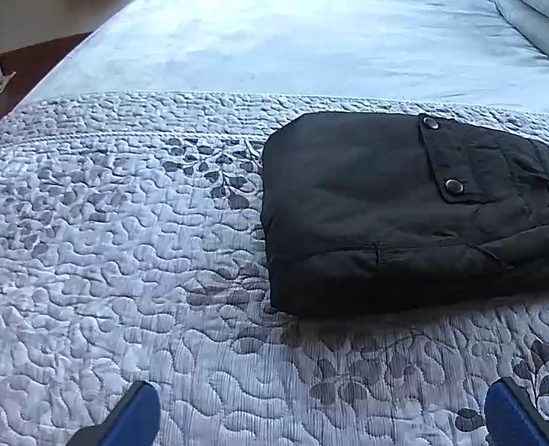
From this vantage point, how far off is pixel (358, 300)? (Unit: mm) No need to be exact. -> 329 millimeters
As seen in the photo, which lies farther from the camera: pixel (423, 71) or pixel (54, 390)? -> Pixel (423, 71)
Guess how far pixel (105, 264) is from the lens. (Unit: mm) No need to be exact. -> 409 millimeters
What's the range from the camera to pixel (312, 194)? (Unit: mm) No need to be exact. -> 366 millimeters
